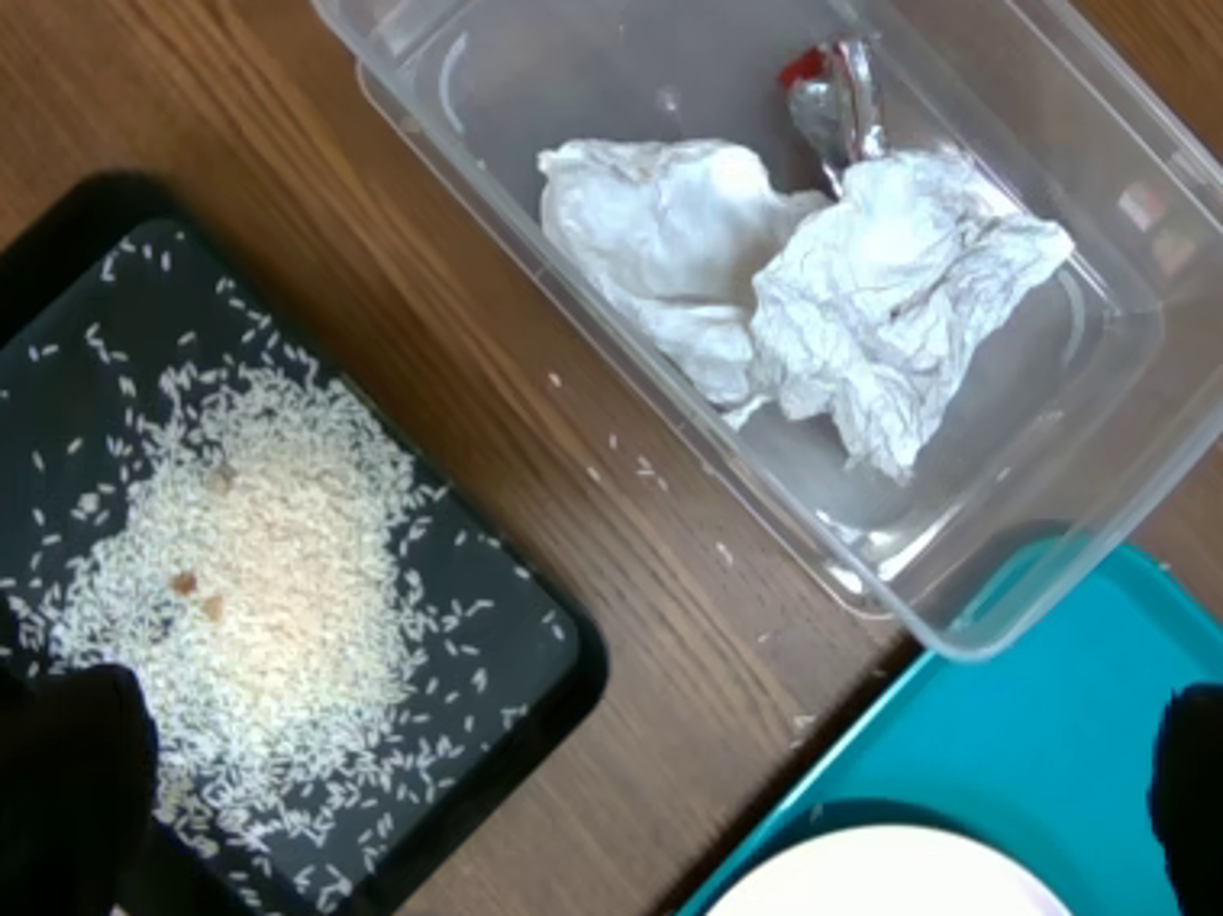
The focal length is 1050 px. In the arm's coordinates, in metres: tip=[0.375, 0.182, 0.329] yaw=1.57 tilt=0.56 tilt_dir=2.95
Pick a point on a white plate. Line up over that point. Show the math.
White plate: at (908, 878)
Spot straight below the gripper: (556, 509)
Offset right in the image: about 0.141 m
Offset up in the image: about -0.145 m
Image right, in the arm's axes = (cos(yaw), sin(yaw)) = (cos(1.57), sin(1.57)) = (0.001, 1.000)
Image up, in the arm's axes = (-sin(yaw), cos(yaw)) = (-1.000, 0.001)
Move = offset right * image right + offset up * image up = 0.141 * (0.001, 1.000) + (-0.145) * (-1.000, 0.001) = (0.145, 0.141) m
Target = tip + move = (0.375, 0.182) + (0.145, 0.141) = (0.520, 0.323) m
Length of the move = sqrt(0.145^2 + 0.141^2) = 0.202 m
Lined up before moving (within 0.02 m)? 0.202 >= 0.02, so no
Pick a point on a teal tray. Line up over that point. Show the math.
Teal tray: at (995, 753)
Spot straight below the gripper: (556, 509)
Offset right in the image: about 0.183 m
Offset up in the image: about -0.099 m
Image right, in the arm's axes = (cos(yaw), sin(yaw)) = (cos(1.57), sin(1.57)) = (0.001, 1.000)
Image up, in the arm's axes = (-sin(yaw), cos(yaw)) = (-1.000, 0.001)
Move = offset right * image right + offset up * image up = 0.183 * (0.001, 1.000) + (-0.099) * (-1.000, 0.001) = (0.099, 0.183) m
Target = tip + move = (0.375, 0.182) + (0.099, 0.183) = (0.474, 0.365) m
Length of the move = sqrt(0.099^2 + 0.183^2) = 0.208 m
Lined up before moving (within 0.02 m)? 0.208 >= 0.02, so no
